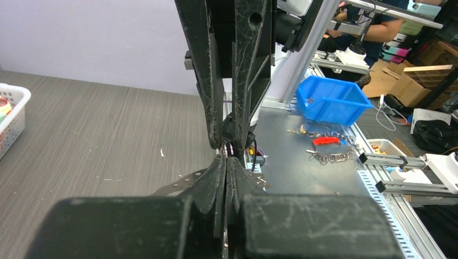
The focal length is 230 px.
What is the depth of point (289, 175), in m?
0.682
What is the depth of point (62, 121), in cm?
64.9
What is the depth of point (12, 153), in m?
0.547
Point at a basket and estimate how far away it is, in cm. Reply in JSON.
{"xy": [16, 94], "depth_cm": 55.0}
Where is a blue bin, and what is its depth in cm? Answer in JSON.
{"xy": [332, 101], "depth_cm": 82.6}
